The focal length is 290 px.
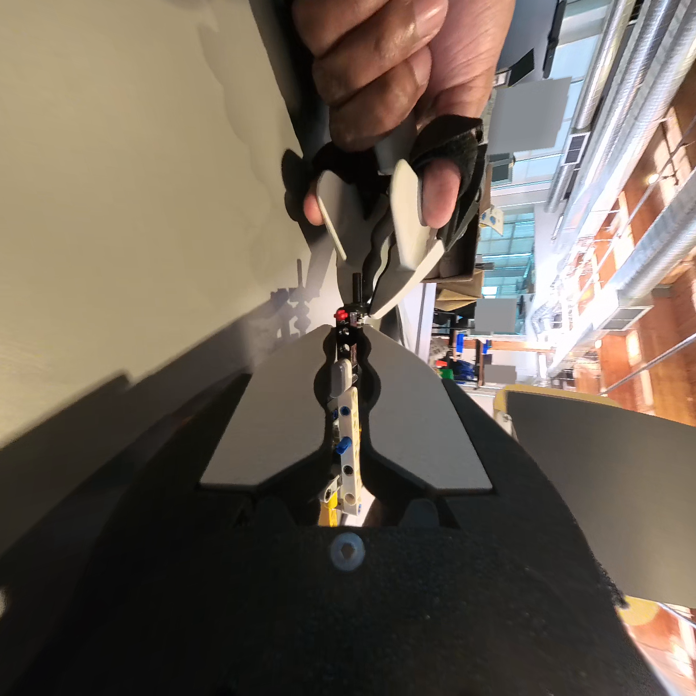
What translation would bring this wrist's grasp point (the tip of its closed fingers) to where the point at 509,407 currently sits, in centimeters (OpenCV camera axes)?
(30.5, 12.2, 40.7)

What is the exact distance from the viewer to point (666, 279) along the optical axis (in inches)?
149.83

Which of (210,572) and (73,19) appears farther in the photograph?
(73,19)

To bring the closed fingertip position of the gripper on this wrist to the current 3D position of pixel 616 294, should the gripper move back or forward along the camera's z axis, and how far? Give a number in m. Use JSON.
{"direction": "forward", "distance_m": 3.447}

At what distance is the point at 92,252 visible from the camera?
0.073 m

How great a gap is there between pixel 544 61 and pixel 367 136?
6.102 m

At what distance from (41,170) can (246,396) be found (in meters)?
0.069

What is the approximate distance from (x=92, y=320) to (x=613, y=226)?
6639mm

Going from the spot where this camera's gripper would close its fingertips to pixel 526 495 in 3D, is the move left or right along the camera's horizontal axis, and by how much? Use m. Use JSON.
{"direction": "right", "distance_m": 0.039}

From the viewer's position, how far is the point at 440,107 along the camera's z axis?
0.146 metres

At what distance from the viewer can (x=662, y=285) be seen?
3888mm

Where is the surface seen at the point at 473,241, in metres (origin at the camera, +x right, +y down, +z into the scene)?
(0.179, -0.151, 0.415)

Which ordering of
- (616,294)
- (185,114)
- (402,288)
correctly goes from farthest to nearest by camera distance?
(616,294) > (402,288) > (185,114)

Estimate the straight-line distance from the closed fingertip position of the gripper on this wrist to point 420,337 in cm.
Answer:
47.2

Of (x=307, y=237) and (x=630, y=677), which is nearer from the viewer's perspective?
(x=630, y=677)

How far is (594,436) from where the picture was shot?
1.718 feet

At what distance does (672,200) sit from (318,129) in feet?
13.300

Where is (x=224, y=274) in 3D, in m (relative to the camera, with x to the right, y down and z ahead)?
(-0.048, -0.028, 0.113)

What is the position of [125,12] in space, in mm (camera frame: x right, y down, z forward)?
(-59, -89, 78)

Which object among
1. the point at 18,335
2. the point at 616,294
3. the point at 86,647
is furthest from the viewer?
the point at 616,294

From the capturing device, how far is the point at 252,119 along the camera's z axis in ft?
0.403

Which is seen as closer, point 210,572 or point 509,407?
point 210,572

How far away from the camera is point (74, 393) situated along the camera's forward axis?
7.1 centimetres

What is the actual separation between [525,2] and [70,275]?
20.406ft

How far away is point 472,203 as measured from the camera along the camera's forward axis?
0.541 ft

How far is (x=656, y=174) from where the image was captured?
3.786 metres

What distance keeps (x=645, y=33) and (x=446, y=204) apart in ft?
19.799
